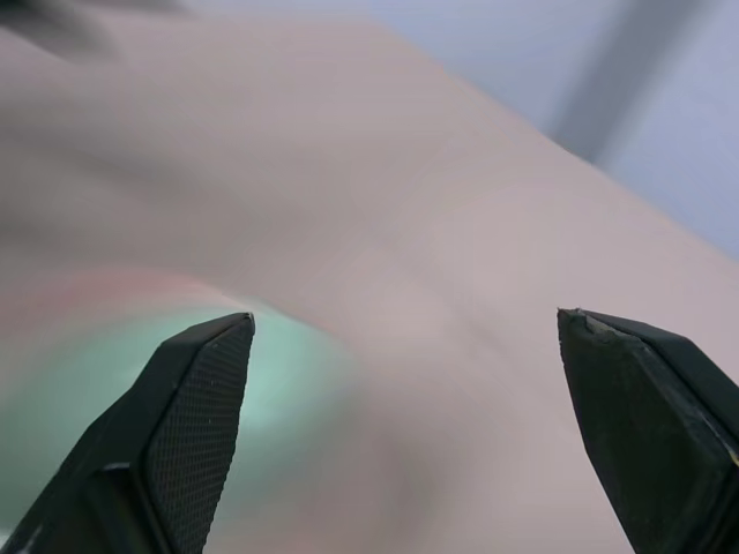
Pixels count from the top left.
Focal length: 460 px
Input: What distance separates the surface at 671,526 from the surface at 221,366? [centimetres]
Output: 7.4
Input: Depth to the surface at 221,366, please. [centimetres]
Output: 8.3
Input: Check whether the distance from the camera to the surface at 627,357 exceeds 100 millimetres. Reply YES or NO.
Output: NO
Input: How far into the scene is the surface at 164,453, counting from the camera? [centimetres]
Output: 6.2
